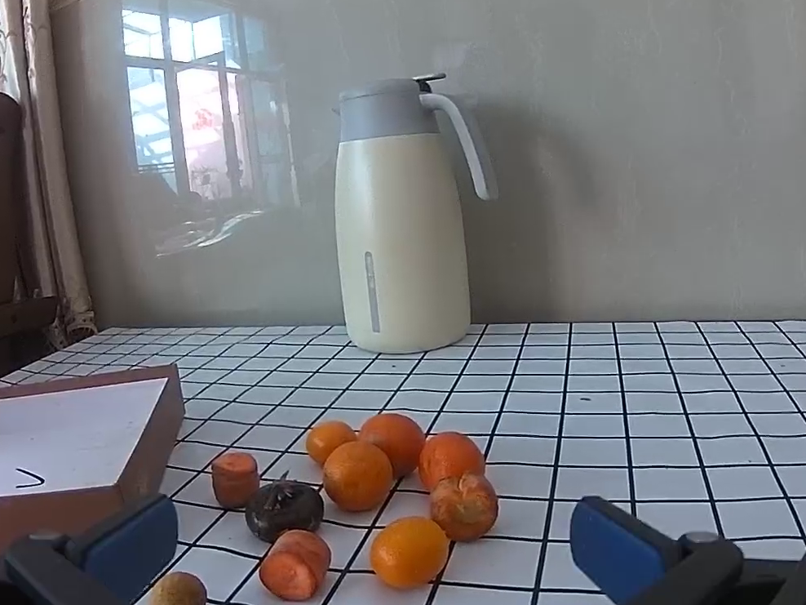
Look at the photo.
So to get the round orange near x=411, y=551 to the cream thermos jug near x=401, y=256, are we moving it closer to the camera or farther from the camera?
farther

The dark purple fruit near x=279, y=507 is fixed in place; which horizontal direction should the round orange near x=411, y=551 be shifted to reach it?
left

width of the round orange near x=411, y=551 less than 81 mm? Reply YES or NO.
YES

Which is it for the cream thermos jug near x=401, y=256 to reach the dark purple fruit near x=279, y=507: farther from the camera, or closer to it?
closer

